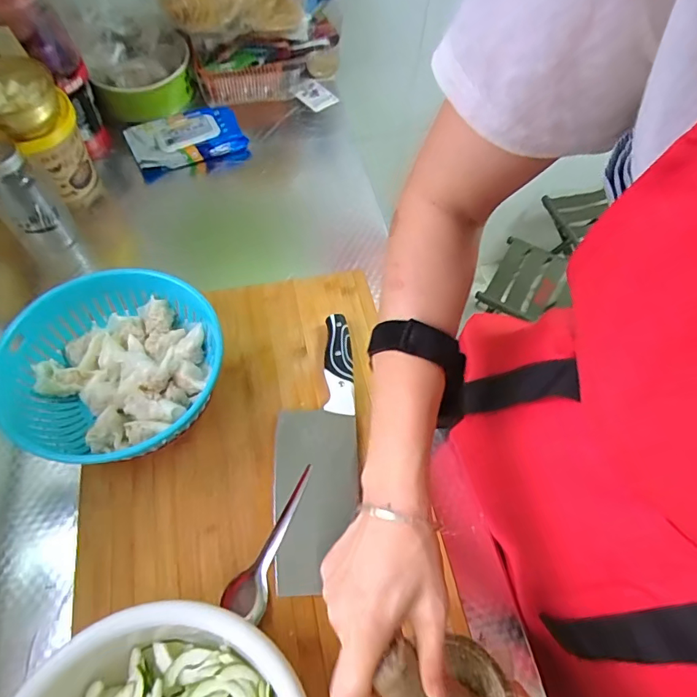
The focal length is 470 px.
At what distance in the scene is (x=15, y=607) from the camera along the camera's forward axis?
2.033 ft

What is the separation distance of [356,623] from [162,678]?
22.0cm

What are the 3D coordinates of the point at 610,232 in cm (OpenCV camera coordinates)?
(11.1, -4.9, 19.9)

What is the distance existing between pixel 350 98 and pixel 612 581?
3.111 ft

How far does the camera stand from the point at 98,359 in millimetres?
515

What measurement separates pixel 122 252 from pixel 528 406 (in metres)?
0.708

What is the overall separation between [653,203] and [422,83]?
1.046 metres

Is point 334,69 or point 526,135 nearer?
point 526,135

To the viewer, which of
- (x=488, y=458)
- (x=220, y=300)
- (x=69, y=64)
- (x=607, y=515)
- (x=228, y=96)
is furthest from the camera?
(x=228, y=96)

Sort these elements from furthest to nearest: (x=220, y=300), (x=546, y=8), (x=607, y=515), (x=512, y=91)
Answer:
(x=220, y=300)
(x=607, y=515)
(x=512, y=91)
(x=546, y=8)

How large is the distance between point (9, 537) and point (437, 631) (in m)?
0.665

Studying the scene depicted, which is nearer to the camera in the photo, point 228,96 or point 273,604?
point 273,604

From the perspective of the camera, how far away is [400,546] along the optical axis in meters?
0.283

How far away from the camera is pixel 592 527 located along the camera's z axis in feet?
1.030

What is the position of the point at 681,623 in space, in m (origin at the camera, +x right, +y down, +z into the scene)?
(0.196, 0.162, 0.277)

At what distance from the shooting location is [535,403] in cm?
34.0

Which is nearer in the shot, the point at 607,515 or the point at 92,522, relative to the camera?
the point at 607,515

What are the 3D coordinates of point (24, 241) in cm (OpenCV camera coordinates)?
(-44.0, -14.6, 64.1)

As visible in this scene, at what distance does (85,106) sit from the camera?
72.0cm

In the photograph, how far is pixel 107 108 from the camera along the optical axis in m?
0.786

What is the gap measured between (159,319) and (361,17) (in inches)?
25.21

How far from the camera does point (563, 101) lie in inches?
8.05

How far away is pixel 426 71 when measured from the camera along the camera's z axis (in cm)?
104.4
